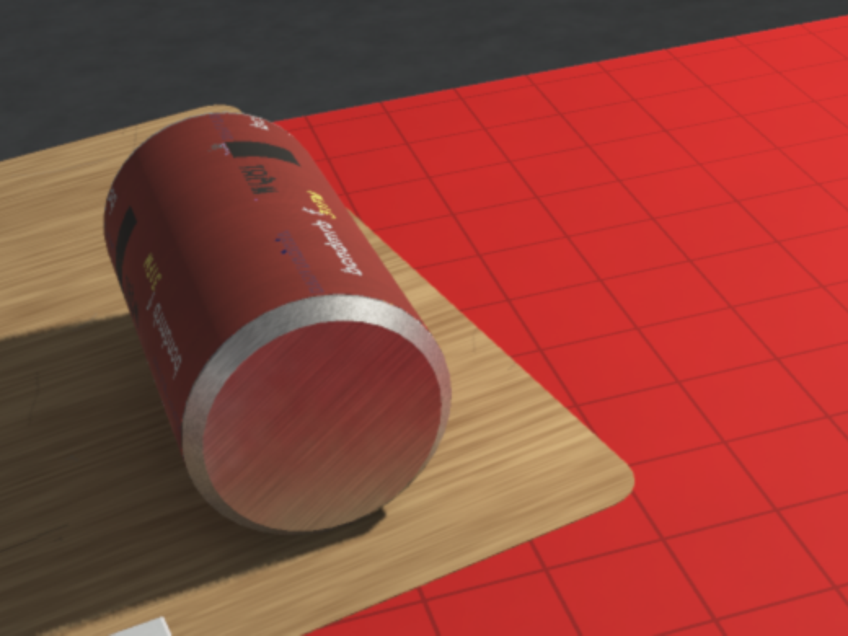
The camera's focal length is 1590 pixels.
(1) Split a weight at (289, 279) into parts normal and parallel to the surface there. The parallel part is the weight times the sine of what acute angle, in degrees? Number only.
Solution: 1
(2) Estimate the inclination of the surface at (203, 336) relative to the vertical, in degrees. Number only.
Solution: 47
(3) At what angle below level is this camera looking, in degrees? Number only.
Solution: 32
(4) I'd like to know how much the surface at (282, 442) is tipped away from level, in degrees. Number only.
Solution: 90
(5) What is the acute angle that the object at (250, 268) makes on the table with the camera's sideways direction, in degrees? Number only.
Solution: 71
